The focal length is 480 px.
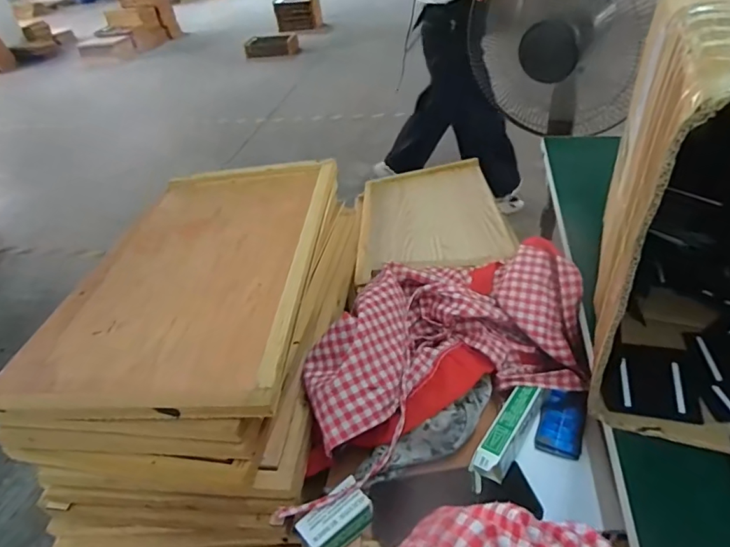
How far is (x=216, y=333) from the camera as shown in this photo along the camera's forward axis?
0.557 metres

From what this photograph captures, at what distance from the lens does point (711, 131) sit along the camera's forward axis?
567mm

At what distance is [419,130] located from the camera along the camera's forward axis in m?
2.200

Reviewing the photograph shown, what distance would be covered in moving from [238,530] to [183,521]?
2.53 inches

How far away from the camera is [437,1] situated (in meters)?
1.667

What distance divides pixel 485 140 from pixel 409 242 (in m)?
1.243

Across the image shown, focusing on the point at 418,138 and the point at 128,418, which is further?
the point at 418,138

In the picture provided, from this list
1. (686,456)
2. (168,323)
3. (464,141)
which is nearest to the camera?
(686,456)

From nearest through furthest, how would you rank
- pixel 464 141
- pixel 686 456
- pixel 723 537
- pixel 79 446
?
1. pixel 723 537
2. pixel 686 456
3. pixel 79 446
4. pixel 464 141

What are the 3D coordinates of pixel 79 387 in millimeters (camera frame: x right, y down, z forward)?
(-304, 122, 512)

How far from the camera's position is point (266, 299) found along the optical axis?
575mm

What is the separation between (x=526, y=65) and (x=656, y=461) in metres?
0.846

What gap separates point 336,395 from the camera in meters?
0.499

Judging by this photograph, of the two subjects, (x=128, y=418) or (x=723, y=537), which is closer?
(x=723, y=537)

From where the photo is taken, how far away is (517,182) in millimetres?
2089

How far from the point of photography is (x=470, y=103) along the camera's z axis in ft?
6.652

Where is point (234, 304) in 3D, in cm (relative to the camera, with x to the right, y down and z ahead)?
(-15.8, 3.8, 58.3)

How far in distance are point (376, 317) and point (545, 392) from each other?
0.774 ft

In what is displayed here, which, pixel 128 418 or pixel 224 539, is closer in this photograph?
pixel 128 418

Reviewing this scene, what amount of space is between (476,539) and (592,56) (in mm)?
1147

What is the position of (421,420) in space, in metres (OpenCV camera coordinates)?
(0.064, 0.168, 0.548)

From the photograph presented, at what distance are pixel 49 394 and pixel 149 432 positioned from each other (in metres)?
0.118

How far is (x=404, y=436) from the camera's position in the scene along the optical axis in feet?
1.829
